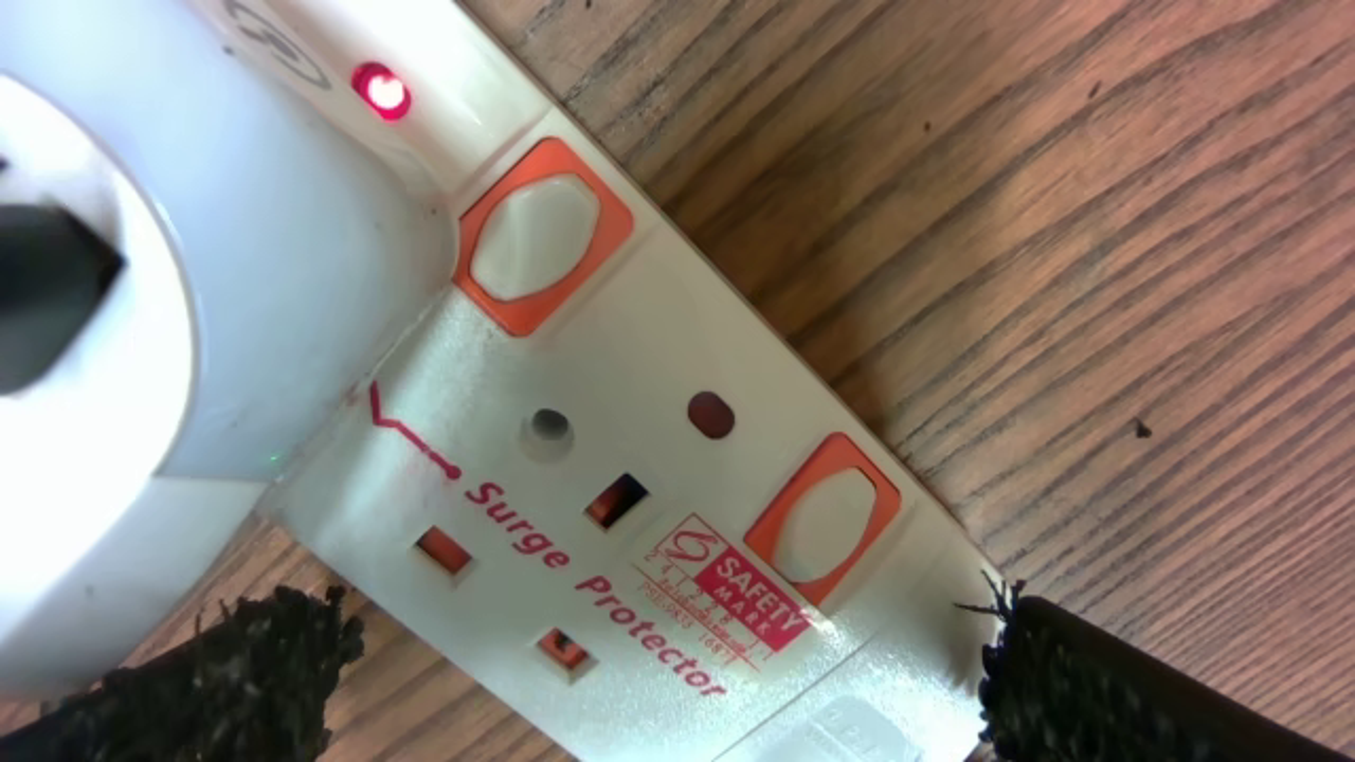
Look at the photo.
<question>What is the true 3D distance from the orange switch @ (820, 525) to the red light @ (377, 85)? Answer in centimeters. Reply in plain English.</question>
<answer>My estimate is 7.7 cm.</answer>
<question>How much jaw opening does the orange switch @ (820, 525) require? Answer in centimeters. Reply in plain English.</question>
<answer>roughly 2.0 cm</answer>
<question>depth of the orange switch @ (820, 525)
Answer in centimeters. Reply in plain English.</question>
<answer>9.4 cm, roughly.</answer>
